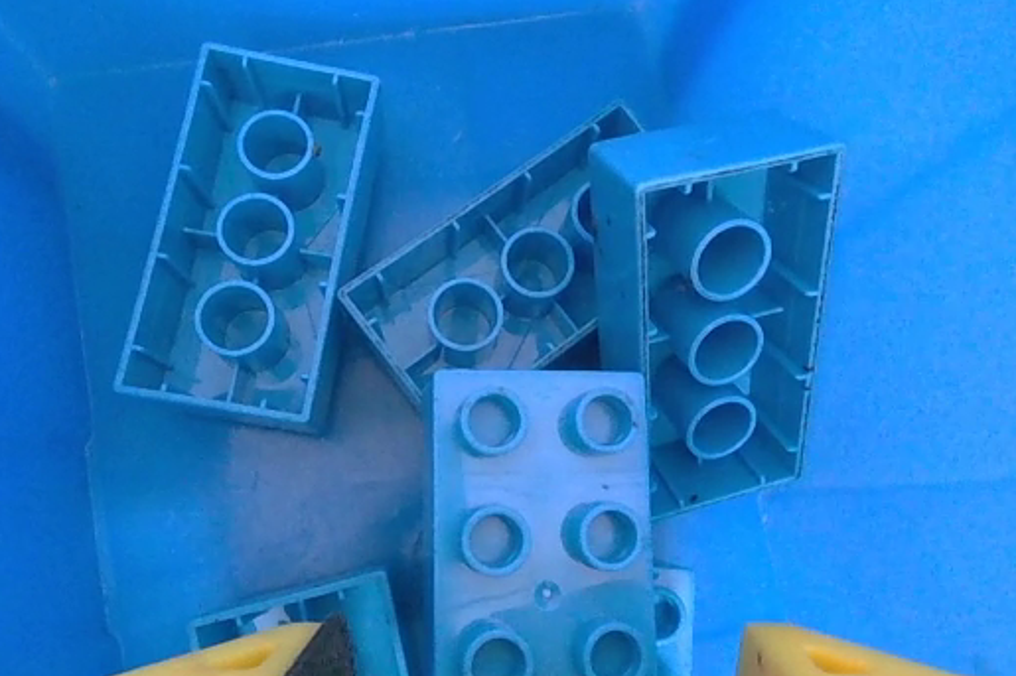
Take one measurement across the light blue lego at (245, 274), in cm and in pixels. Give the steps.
True size ≈ 6.4 cm
Edge pixels: (218, 414), (289, 59)
Size in pixels = √((289 − 218)² + (414 − 59)²) = 362 px
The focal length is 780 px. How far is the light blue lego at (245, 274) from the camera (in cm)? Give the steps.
Depth = focal length × true size / size in pixels = 780 × 6.4 / 362 = 13.8 cm
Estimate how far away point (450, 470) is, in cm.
10.5
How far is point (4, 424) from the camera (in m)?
0.12
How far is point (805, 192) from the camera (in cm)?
11.0
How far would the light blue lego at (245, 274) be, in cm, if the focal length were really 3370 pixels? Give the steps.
Depth = focal length × true size / size in pixels = 3370 × 6.4 / 362 = 59.6 cm
